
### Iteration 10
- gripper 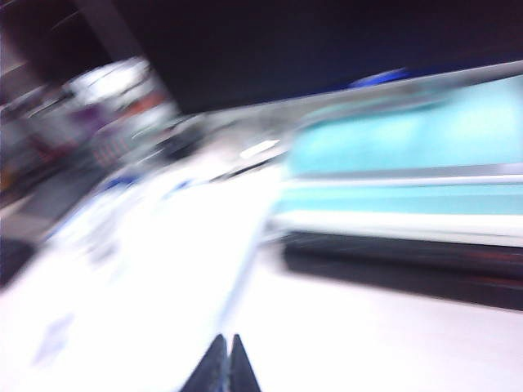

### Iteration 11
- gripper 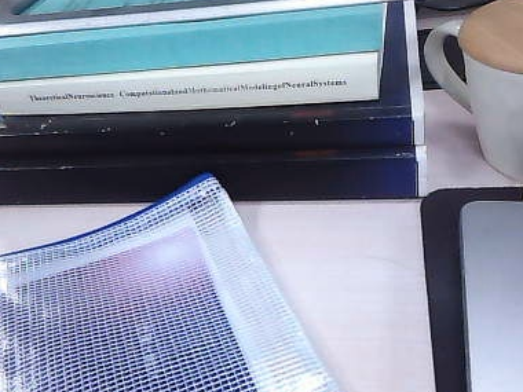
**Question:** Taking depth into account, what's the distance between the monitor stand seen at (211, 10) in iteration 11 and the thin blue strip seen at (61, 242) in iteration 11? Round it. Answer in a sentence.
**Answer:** The distance from the monitor stand seen at (211, 10) in iteration 11 to the thin blue strip seen at (61, 242) in iteration 11 is 17 centimeters.

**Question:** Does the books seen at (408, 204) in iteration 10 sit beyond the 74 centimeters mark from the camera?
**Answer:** Nope

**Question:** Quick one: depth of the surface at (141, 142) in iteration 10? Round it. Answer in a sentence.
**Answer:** The surface at (141, 142) in iteration 10 has a depth from the camera of 84 centimeters.

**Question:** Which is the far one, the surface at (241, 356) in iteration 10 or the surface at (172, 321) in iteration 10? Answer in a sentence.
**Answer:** As for the surface at (241, 356) in iteration 10 and the surface at (172, 321) in iteration 10, the farther away is the surface at (172, 321) in iteration 10.

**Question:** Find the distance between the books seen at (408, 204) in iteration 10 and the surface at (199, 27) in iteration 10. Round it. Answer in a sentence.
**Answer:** Measured in 3D, the distance from the books seen at (408, 204) in iteration 10 to the surface at (199, 27) in iteration 10 is 26 centimeters.

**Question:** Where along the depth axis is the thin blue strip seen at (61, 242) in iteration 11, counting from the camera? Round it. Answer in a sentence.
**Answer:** The camera is separated from the thin blue strip seen at (61, 242) in iteration 11 by 37 centimeters.

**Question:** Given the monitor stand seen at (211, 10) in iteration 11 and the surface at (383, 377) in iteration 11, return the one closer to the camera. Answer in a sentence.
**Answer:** Of the monitor stand seen at (211, 10) in iteration 11 and the surface at (383, 377) in iteration 11, the one in front from the camera's view is the surface at (383, 377) in iteration 11.

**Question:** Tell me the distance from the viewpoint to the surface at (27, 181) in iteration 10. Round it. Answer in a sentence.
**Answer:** The surface at (27, 181) in iteration 10 is at a depth of 100 centimeters.

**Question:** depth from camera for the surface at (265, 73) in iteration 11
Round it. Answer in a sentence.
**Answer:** The photo places the surface at (265, 73) in iteration 11 at a depth of 37 centimeters.

